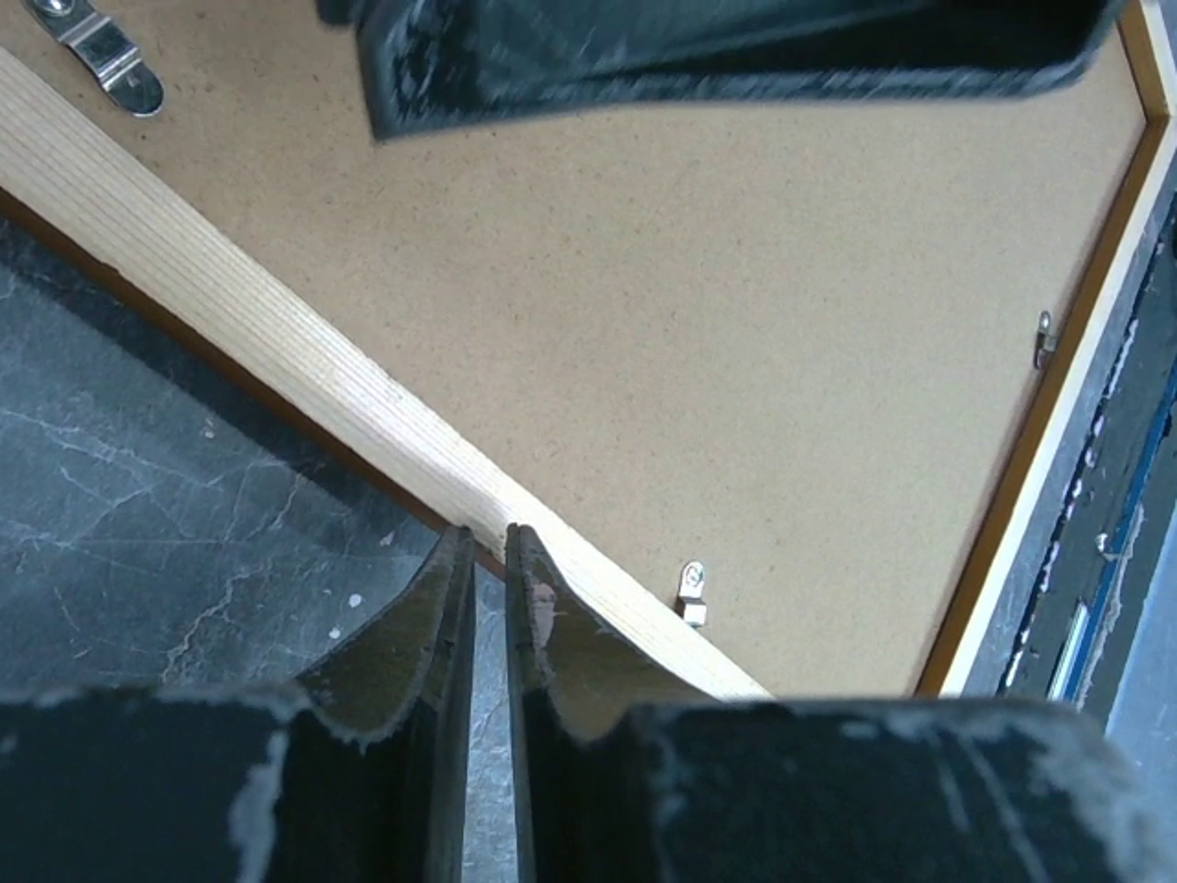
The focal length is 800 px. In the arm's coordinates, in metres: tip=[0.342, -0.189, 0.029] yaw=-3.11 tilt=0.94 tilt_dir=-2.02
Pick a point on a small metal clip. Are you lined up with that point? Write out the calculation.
Small metal clip: pixel (1045, 348)
Spot straight below the gripper: (441, 528)
Gap right in the picture ≈ 0.261 m
Gap up in the picture ≈ 0.041 m
Picture right, in the arm's axes = (cos(yaw), sin(yaw)) = (cos(-3.11), sin(-3.11)) = (-1.000, -0.032)
Picture up, in the arm's axes = (-sin(yaw), cos(yaw)) = (0.032, -1.000)
Move = gap right × picture right + gap up × picture up = 0.261 × (-1.000, -0.032) + 0.041 × (0.032, -1.000) = (-0.260, -0.049) m
Goal = tip + move = (0.342, -0.189) + (-0.260, -0.049) = (0.082, -0.238) m
Distance to move = √((-0.260)² + (-0.049)²) = 0.265 m
Lined up (within 0.02 m)? 0.265 ≥ 0.02, so no
